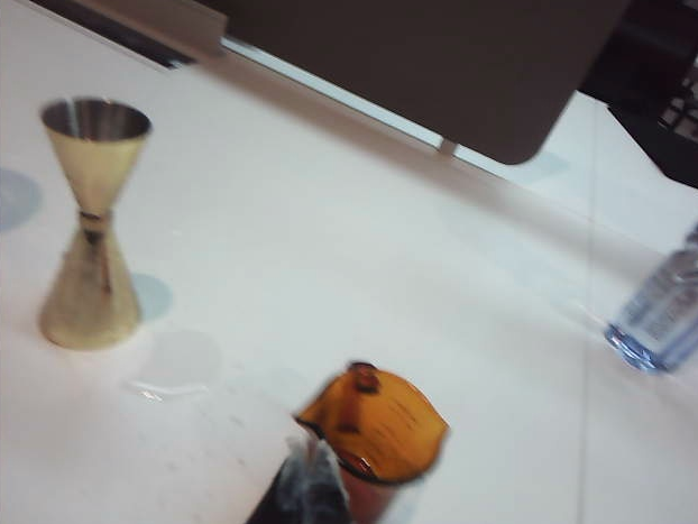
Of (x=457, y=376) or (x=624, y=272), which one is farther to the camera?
(x=624, y=272)

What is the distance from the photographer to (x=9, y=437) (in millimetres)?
231

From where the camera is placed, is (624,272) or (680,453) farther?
(624,272)

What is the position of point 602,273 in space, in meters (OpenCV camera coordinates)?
(0.263, 0.012, 0.528)

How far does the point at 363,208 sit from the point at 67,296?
0.277 meters

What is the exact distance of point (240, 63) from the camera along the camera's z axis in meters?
0.678

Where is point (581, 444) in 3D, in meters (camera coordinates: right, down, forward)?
(0.152, 0.119, 0.333)

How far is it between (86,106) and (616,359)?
0.414 metres

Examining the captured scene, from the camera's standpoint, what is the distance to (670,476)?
33.4cm

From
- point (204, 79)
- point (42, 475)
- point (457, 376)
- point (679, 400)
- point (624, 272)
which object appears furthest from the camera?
point (204, 79)

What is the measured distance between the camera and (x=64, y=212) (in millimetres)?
356

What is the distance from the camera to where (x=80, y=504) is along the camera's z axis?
0.719 ft

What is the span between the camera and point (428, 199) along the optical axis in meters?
0.539

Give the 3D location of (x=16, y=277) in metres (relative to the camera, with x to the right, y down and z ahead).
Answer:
(-0.193, 0.009, 0.301)

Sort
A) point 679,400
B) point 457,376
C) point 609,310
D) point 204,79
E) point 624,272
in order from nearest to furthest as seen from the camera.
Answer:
point 457,376, point 679,400, point 609,310, point 624,272, point 204,79

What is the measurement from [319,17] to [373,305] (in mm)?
409

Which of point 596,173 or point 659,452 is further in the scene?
point 596,173

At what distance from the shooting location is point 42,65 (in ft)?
1.671

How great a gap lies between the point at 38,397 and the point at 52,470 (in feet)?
0.132

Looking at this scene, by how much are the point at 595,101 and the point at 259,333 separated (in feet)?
3.732

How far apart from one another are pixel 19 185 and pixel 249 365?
0.707 feet

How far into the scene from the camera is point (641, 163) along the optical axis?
2.938ft

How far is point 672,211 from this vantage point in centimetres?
74.7
